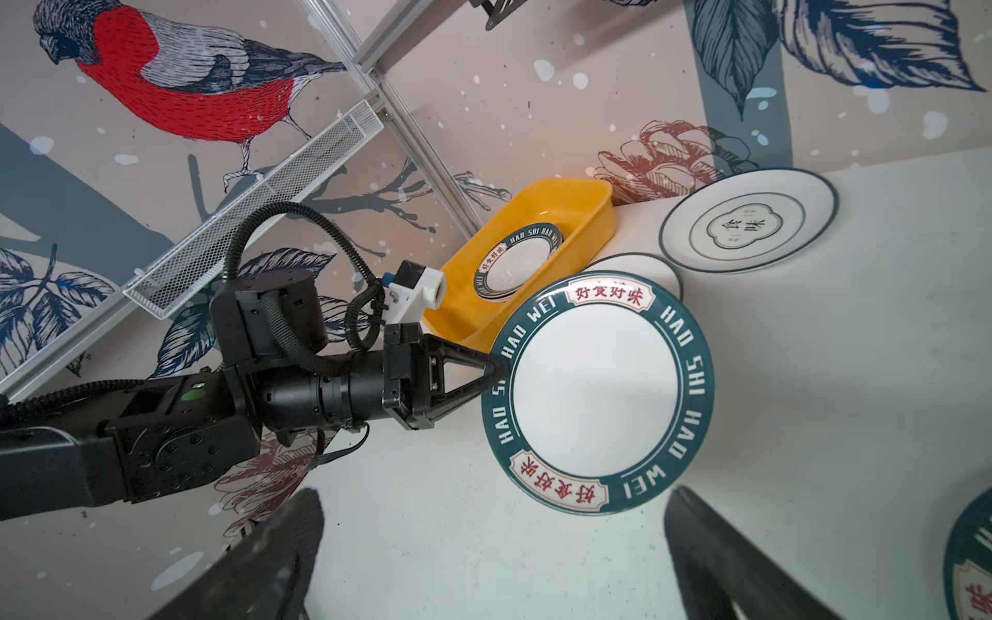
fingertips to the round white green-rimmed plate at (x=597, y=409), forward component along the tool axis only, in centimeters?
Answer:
about 14.2 cm
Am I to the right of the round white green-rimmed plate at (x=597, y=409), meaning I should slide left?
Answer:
nope
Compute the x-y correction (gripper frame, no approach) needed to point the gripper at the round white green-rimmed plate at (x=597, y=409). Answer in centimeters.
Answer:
right by 8.1 cm, down by 10.0 cm
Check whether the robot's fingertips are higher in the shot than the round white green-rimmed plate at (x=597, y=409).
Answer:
nope
